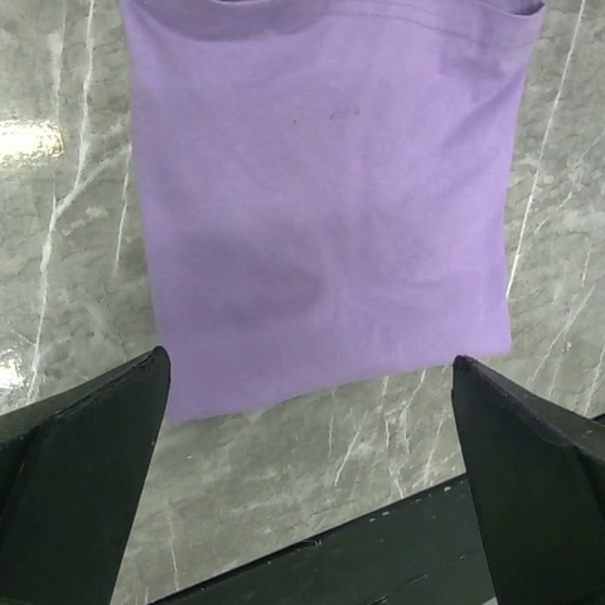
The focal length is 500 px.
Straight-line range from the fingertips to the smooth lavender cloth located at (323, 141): 16.5 cm.
